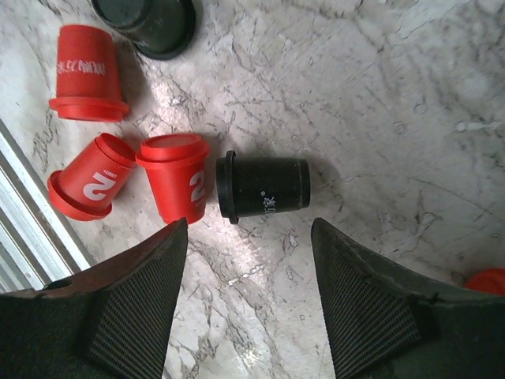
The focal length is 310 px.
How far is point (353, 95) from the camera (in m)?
0.149
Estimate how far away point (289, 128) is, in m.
0.160
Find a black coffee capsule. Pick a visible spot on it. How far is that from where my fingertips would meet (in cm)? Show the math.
Where the fingertips would meet: pixel (242, 228), depth ~ 14.9 cm
Black coffee capsule: pixel (255, 185), depth ~ 14.1 cm
Ahead = object depth - fingertip depth = 14.1 - 14.9 = -0.8 cm
Right of the fingertips ~ 0.6 cm
Down from the fingertips ~ -2.0 cm
Straight-line distance = sqrt(ahead**2 + right**2 + down**2) = sqrt((-0.8)**2 + 0.6**2 + (-2.0)**2) = 2.2 cm
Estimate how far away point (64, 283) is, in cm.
7.4
